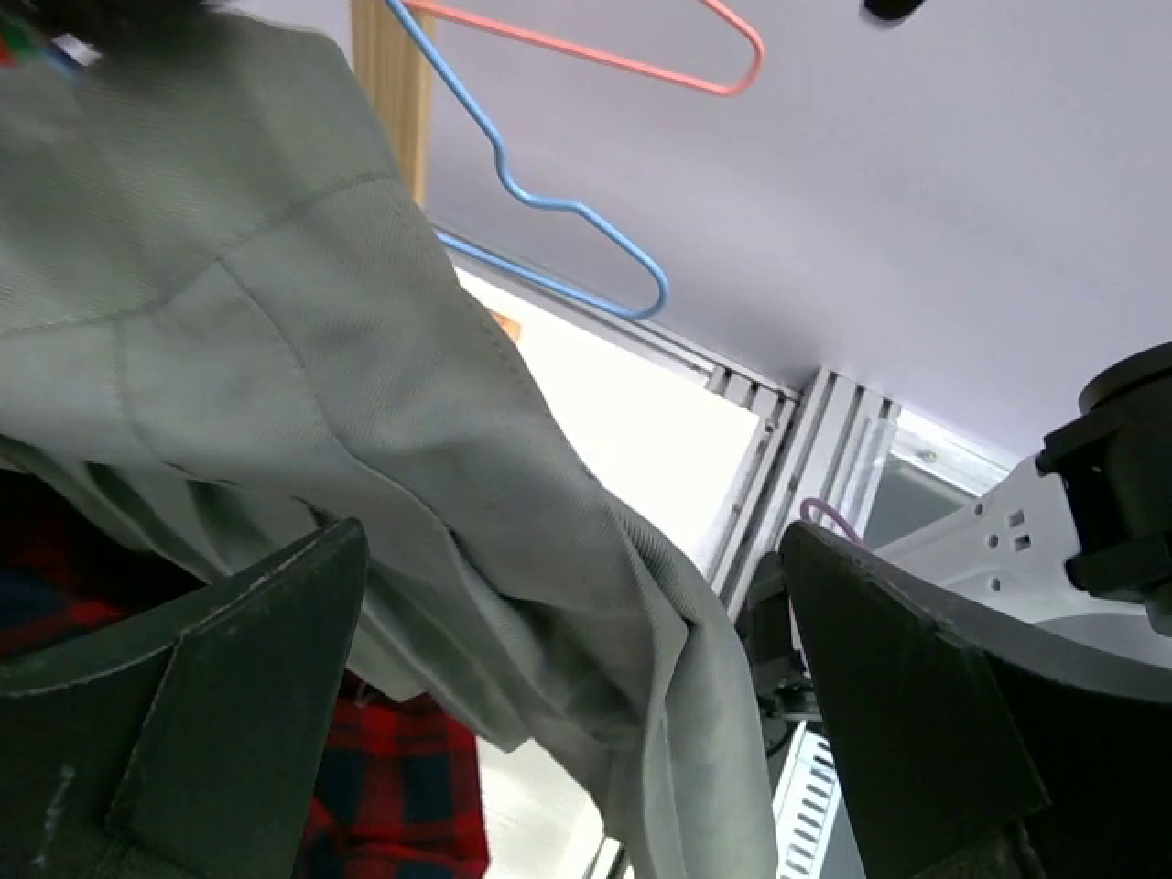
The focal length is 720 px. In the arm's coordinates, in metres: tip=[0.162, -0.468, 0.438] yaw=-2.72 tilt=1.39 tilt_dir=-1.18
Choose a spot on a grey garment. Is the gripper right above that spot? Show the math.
Grey garment: at (299, 367)
Spot straight below the gripper: (553, 600)
Gap right in the picture ~ -0.066 m
Gap up in the picture ~ 0.043 m
Picture right, in the arm's axes = (cos(yaw), sin(yaw)) = (cos(-2.72), sin(-2.72)) = (-0.912, -0.409)
Picture up, in the arm's axes = (-sin(yaw), cos(yaw)) = (0.409, -0.912)
Move = gap right * picture right + gap up * picture up = -0.066 * (-0.912, -0.409) + 0.043 * (0.409, -0.912) = (0.078, -0.012) m
New position = tip + move = (0.162, -0.468) + (0.078, -0.012) = (0.240, -0.480) m
Length of the move = sqrt(0.078**2 + (-0.012)**2) = 0.079 m
Lined up (within 0.02 m)? 0.079 >= 0.02, so no
